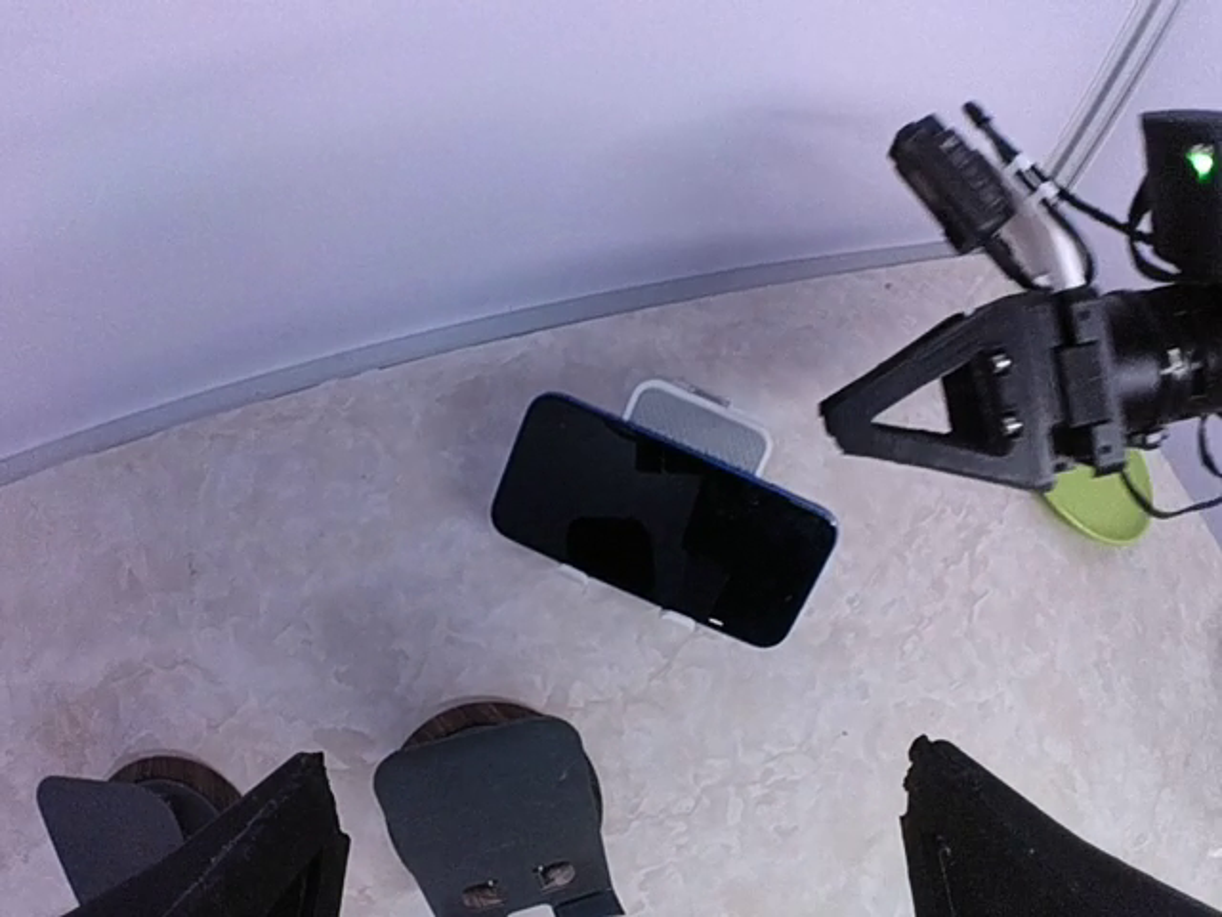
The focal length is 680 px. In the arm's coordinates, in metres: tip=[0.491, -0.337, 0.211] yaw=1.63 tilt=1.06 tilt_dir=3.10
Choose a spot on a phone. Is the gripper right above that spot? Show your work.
Phone: at (600, 495)
Where the gripper would land: (553, 832)
Error right in the picture ≈ 0.018 m
Error up in the picture ≈ 0.140 m
Picture right, in the arm's axes = (cos(yaw), sin(yaw)) = (cos(1.63), sin(1.63)) = (-0.059, 0.998)
Picture up, in the arm's axes = (-sin(yaw), cos(yaw)) = (-0.998, -0.059)
Move = error right · picture right + error up · picture up = 0.018 · (-0.059, 0.998) + 0.140 · (-0.998, -0.059) = (-0.141, 0.010) m
Goal = tip + move = (0.491, -0.337) + (-0.141, 0.010) = (0.350, -0.327) m
Distance to move = √((-0.141)² + 0.010²) = 0.141 m
Lined up (within 0.02 m)? 0.141 ≥ 0.02, so no
